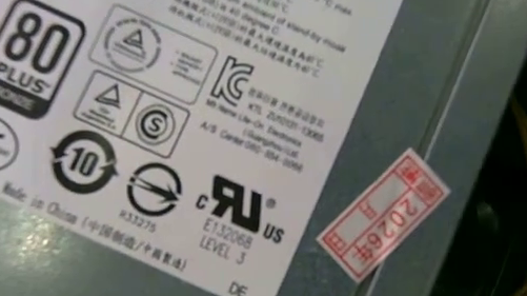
The estimated depth of the small red-and-white sticker at (384, 215) from the camera is 47 mm.
The white label at (164, 91) is at a depth of 47 mm.
The length of the small red-and-white sticker at (384, 215) is about 15 mm.
